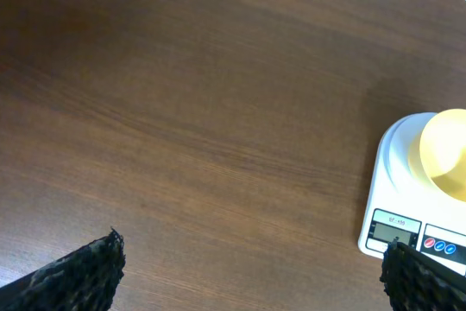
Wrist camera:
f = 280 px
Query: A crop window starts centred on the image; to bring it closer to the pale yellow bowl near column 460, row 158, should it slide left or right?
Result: right
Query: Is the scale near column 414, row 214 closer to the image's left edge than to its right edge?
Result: no
